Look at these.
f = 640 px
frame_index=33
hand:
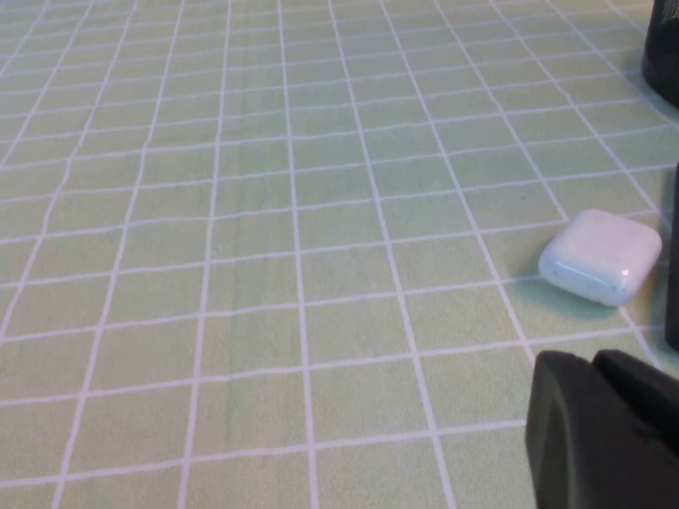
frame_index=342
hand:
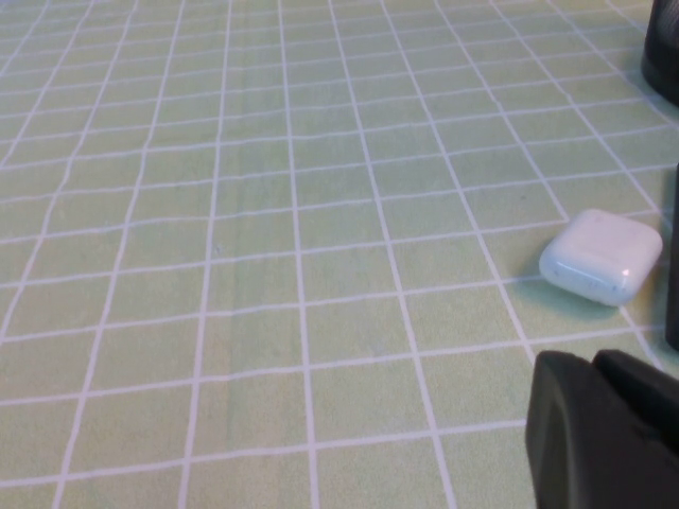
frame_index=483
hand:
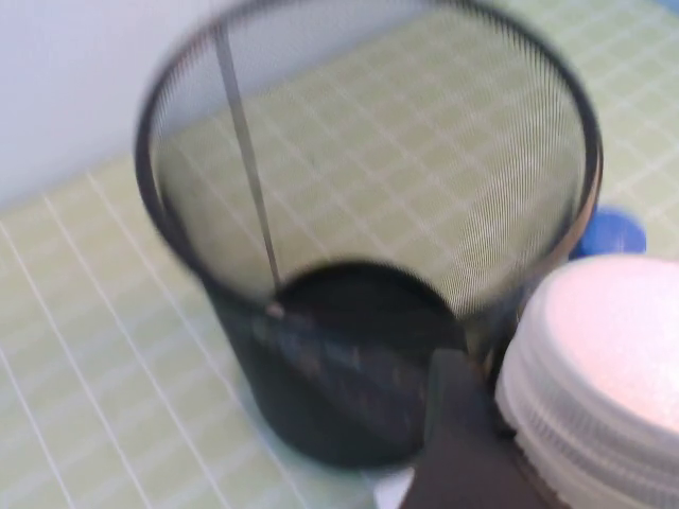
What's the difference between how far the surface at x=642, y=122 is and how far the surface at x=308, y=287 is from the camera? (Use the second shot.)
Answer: The surface at x=642, y=122 is farther by 0.090 m.
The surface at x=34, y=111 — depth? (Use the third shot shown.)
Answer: Estimated at 0.614 m.
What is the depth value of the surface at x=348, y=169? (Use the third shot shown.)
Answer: I'd say 0.643 m.
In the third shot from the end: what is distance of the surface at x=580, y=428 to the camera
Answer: The camera is 0.082 m from the surface at x=580, y=428.
